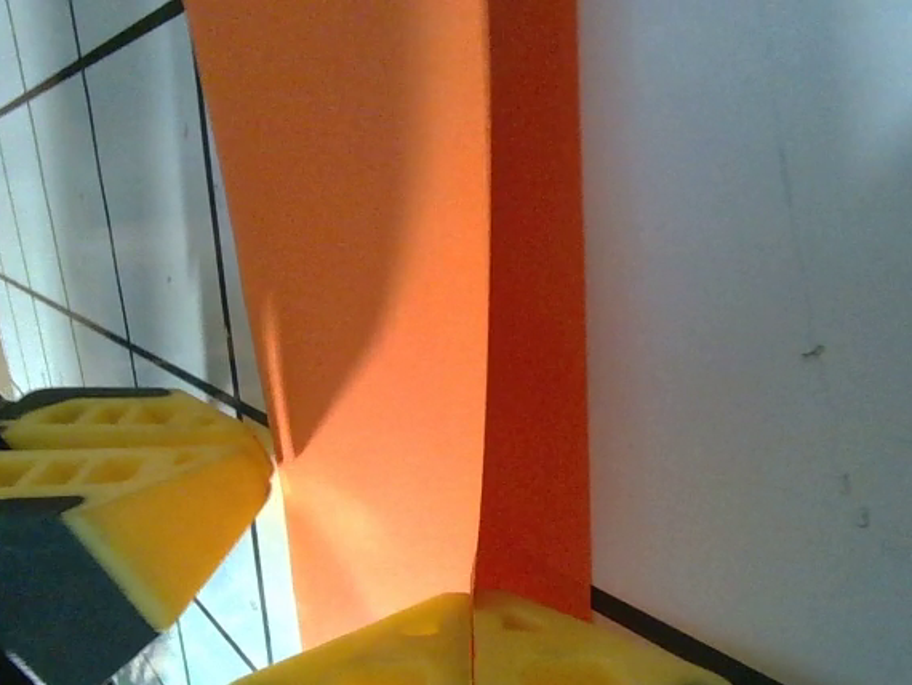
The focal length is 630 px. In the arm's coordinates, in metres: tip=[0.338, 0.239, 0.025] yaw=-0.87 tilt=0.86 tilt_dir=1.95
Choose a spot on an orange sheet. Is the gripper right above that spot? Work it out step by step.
Orange sheet: pixel (351, 104)
Spot straight below the gripper: (529, 592)
Gap right in the picture ≈ -0.034 m
Gap up in the picture ≈ 0.078 m
Picture right, in the arm's axes = (cos(yaw), sin(yaw)) = (cos(-0.87), sin(-0.87)) = (0.645, -0.764)
Picture up, in the arm's axes = (-sin(yaw), cos(yaw)) = (0.764, 0.645)
Move = gap right · picture right + gap up · picture up = -0.034 · (0.645, -0.764) + 0.078 · (0.764, 0.645) = (0.038, 0.076) m
Target = tip + move = (0.338, 0.239) + (0.038, 0.076) = (0.376, 0.315) m
Length of the move = √(0.038² + 0.076²) = 0.085 m
Lined up (within 0.02 m)? 0.085 ≥ 0.02, so no
